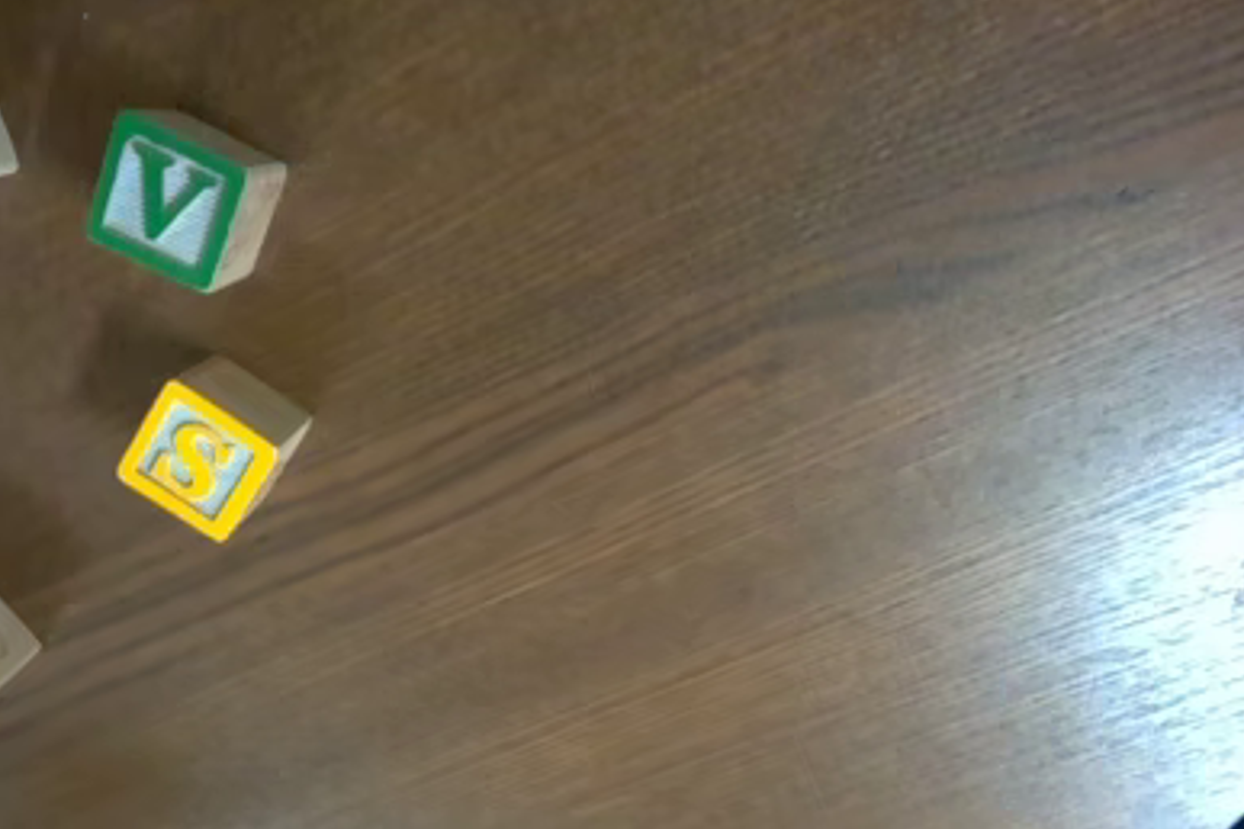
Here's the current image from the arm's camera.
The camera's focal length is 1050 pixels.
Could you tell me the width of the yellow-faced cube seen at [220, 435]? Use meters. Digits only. 0.032
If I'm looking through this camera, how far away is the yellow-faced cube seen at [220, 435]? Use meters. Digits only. 0.249
